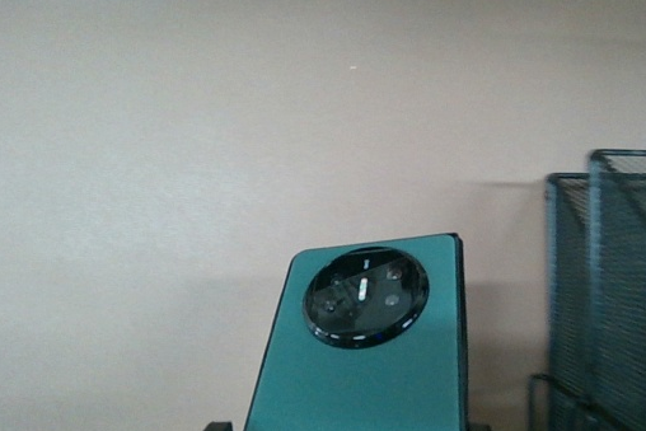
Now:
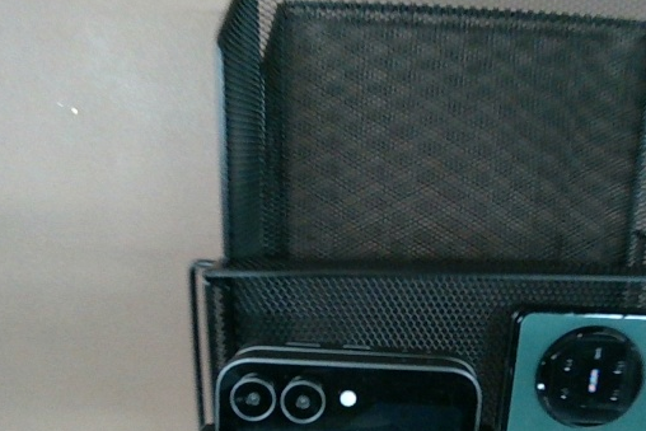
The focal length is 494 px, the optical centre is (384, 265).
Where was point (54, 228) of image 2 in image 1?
hidden
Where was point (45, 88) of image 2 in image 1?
hidden
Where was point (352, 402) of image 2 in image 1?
out of view
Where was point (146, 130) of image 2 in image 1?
hidden
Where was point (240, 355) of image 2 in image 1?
moved
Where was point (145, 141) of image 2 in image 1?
hidden
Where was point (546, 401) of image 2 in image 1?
out of view
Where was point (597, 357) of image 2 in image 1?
out of view
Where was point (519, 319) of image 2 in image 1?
out of view
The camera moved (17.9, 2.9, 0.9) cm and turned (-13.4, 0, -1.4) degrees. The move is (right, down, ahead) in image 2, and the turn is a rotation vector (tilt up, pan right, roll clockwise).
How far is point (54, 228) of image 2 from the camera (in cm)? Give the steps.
Match in image 1: hidden, so can't triangulate
Depth ≈ 32.2 cm
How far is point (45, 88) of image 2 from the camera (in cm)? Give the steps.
Match in image 1: hidden, so can't triangulate
Depth ≈ 30.4 cm
